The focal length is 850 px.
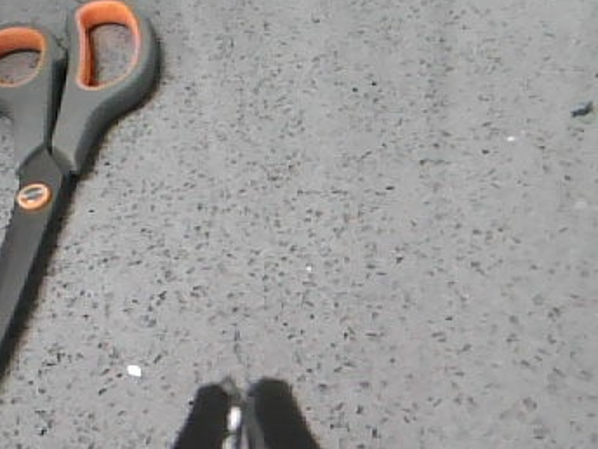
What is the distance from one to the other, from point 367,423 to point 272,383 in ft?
0.37

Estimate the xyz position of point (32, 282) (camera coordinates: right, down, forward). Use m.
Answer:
(-0.083, 0.018, 0.261)

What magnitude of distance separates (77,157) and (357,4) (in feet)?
0.46

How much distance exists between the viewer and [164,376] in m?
0.23

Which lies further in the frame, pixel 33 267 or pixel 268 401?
pixel 33 267

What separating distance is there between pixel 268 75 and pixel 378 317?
12.6 cm

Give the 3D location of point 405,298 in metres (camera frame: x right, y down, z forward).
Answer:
(0.030, 0.021, 0.246)

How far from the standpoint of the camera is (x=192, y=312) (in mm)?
248

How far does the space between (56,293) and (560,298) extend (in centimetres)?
14.7

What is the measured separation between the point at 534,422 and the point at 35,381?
133 mm

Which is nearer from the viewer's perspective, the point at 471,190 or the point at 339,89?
the point at 471,190

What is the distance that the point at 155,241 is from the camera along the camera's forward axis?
0.887 ft

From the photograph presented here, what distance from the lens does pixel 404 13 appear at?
0.35m

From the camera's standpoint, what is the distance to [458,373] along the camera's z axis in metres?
0.23

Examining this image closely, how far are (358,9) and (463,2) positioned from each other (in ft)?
0.14

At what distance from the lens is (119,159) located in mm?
300

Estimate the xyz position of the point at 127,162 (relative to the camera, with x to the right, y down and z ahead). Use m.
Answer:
(-0.061, -0.022, 0.299)

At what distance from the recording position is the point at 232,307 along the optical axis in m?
0.25

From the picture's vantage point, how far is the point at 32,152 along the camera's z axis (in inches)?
11.48

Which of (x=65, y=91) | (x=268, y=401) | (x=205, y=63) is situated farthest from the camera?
(x=205, y=63)

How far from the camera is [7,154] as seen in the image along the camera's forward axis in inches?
12.09

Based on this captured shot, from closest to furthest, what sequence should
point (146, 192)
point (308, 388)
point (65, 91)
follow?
1. point (308, 388)
2. point (146, 192)
3. point (65, 91)

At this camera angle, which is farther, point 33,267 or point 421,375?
point 33,267
